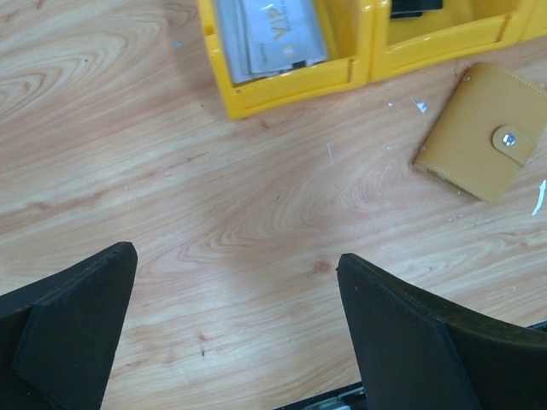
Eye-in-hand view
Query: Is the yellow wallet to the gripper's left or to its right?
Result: That's right.
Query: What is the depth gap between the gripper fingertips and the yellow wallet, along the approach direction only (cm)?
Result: 18.5 cm ahead.
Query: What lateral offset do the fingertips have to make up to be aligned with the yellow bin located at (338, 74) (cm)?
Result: 8.4 cm to the right, approximately.
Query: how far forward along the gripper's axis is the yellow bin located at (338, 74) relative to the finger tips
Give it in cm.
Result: Estimated 19.5 cm.
